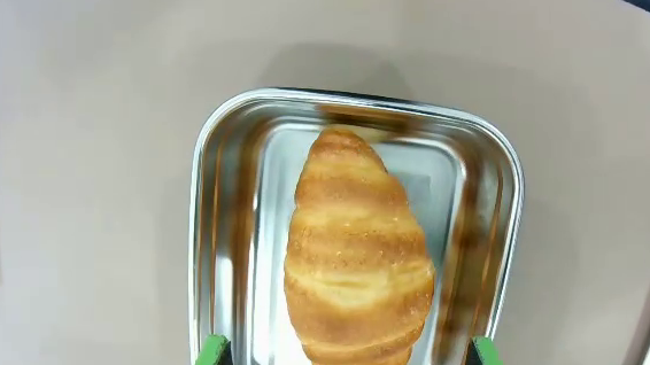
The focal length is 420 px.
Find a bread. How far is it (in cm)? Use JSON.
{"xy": [360, 273], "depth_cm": 16.6}
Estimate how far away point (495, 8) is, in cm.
18.2
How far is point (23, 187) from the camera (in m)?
0.22
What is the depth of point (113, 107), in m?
0.20
